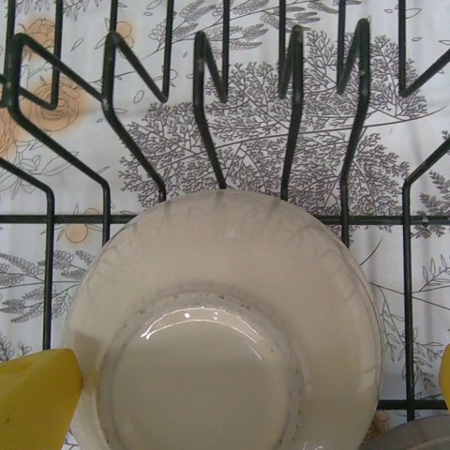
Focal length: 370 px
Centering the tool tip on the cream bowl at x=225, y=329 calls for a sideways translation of 9 mm to the left.
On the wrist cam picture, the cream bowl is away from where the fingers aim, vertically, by 11 mm up.
